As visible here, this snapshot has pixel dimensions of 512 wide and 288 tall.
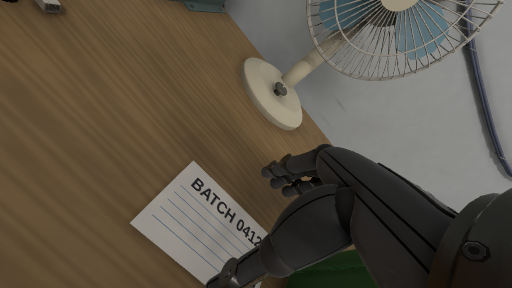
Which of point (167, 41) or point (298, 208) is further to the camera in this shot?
point (167, 41)

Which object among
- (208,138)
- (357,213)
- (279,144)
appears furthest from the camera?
(279,144)

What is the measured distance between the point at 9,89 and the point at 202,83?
172 mm

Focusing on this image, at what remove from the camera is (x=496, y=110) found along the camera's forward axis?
1.431ft

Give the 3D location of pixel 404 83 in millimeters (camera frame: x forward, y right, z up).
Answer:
(471, 361, 147)

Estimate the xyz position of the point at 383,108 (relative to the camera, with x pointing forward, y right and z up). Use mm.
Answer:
(514, 338, 94)

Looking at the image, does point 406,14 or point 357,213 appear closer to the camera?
point 357,213

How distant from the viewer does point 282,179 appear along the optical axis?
0.179 m

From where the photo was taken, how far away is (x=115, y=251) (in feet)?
0.416

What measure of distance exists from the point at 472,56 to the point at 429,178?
33.1 cm

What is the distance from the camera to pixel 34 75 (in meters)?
0.141

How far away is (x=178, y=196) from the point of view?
0.169 meters

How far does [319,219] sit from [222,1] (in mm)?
497

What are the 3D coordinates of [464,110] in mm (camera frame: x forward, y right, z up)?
(456, 491, 79)

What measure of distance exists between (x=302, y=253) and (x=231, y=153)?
0.176 metres

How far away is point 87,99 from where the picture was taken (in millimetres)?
158

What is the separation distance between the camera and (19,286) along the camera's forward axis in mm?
97

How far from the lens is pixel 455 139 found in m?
0.492

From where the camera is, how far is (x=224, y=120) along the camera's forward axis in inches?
10.33

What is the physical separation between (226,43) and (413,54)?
30.5 cm

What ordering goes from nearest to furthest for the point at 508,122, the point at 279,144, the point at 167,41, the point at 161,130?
1. the point at 161,130
2. the point at 167,41
3. the point at 279,144
4. the point at 508,122

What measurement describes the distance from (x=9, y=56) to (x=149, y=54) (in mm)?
111

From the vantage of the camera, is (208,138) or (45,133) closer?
(45,133)
